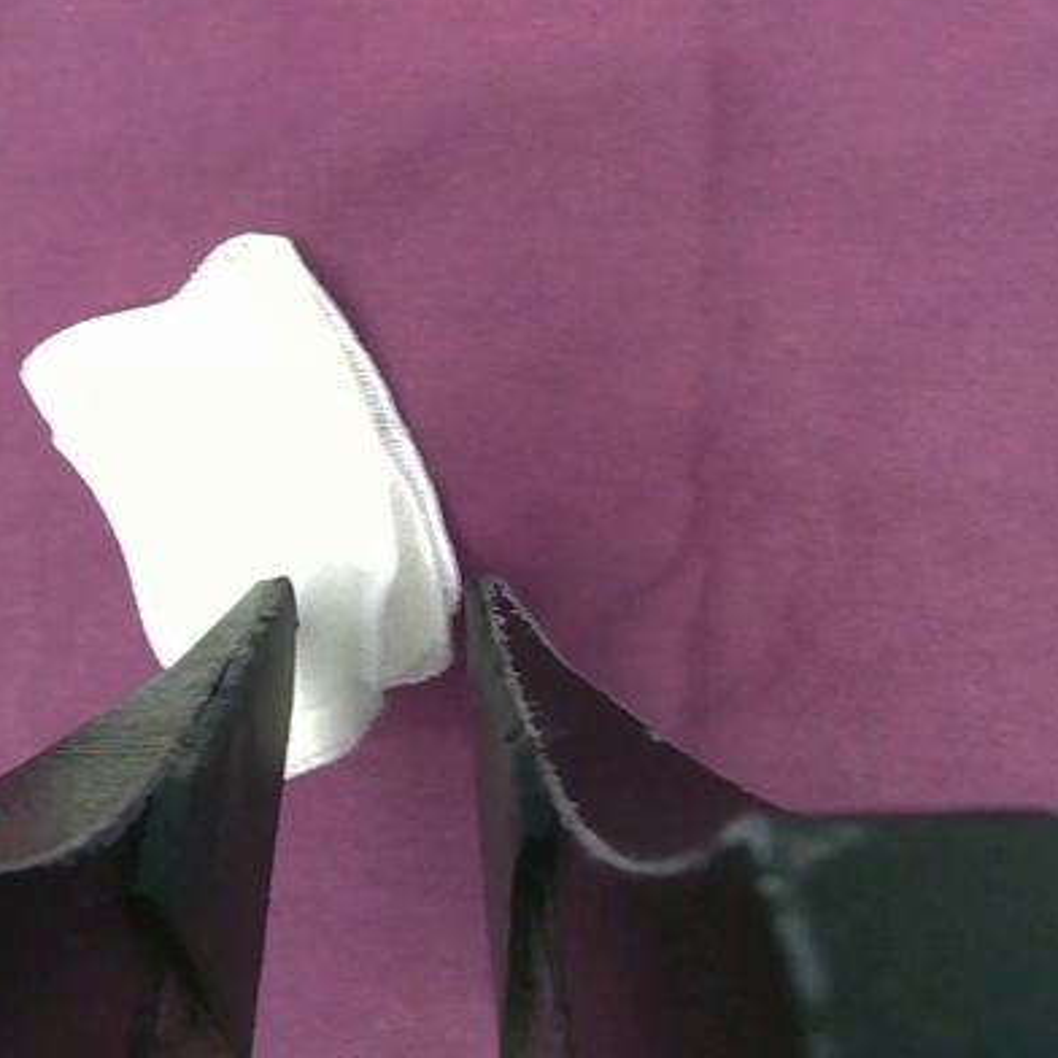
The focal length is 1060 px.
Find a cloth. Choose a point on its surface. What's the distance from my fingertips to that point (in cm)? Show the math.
Where the fingertips would meet: at (382, 593), depth ≈ 14.8 cm
Cloth: at (228, 422), depth ≈ 16.4 cm
Ahead = object depth − fingertip depth = 16.4 − 14.8 = 1.6 cm
Right of the fingertips ≈ -2.5 cm
Down from the fingertips ≈ -2.4 cm
Distance = √(ahead² + right² + down²) = √(1.6² + (-2.5)² + (-2.4)²) = 3.8 cm
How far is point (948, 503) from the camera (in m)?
0.136
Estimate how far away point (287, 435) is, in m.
0.161
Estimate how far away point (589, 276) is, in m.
0.147
